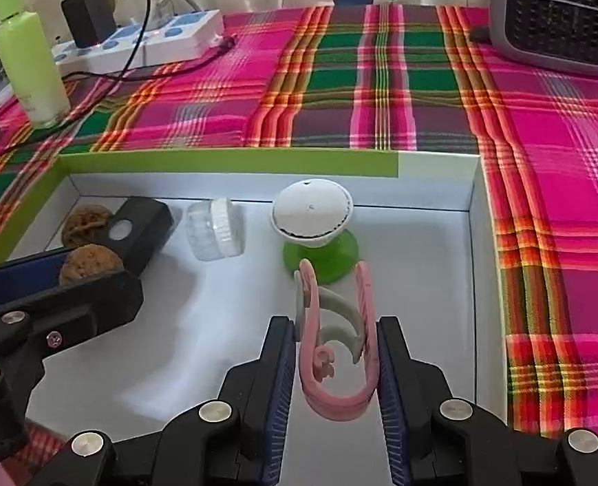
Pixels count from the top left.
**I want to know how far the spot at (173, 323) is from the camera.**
around 180 millimetres

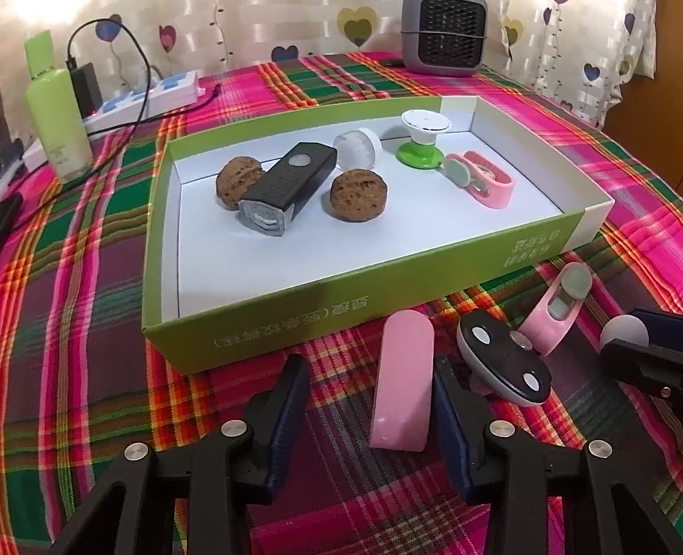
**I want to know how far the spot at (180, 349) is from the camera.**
around 110 millimetres

